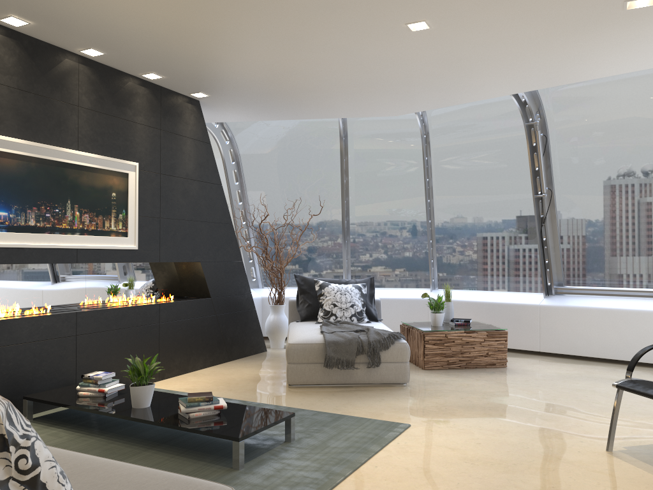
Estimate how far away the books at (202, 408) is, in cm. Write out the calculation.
Opposite edges: (178, 408), (227, 407)
True size ≈ 31.7 cm
Size in pixels = sqrt((227 - 178)^2 + (408 - 407)^2) = 49 px
Focal length ≈ 570 px
Depth = focal length * true size / size in pixels = 570 * 31.7 / 49 = 368.8 cm
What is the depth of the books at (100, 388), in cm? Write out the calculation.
Opposite edges: (77, 392), (124, 386)
True size ≈ 35.6 cm
Size in pixels = sqrt((124 - 77)^2 + (392 - 386)^2) = 47 px
Depth = focal length * true size / size in pixels = 570 * 35.6 / 47 = 431.7 cm
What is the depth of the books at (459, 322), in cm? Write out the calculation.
Opposite edges: (450, 322), (470, 323)
True size ≈ 24.1 cm
Size in pixels = sqrt((470 - 450)^2 + (323 - 322)^2) = 20 px
Depth = focal length * true size / size in pixels = 570 * 24.1 / 20 = 686.9 cm
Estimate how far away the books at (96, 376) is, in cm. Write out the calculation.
Opposite edges: (82, 376), (115, 374)
True size ≈ 24.8 cm
Size in pixels = sqrt((115 - 82)^2 + (376 - 374)^2) = 33 px
Depth = focal length * true size / size in pixels = 570 * 24.8 / 33 = 428.4 cm
